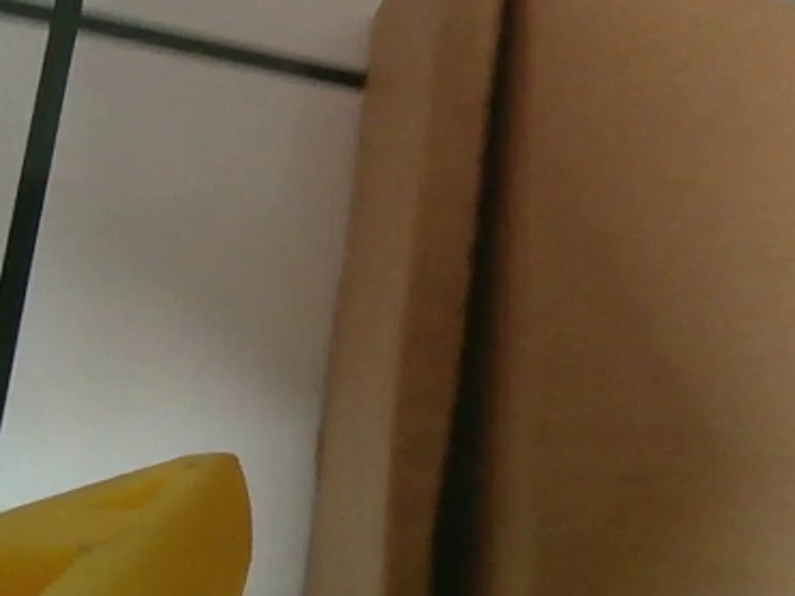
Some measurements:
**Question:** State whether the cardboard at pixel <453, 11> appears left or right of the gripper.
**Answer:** left

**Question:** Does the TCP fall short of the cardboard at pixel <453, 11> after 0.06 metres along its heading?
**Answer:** No.

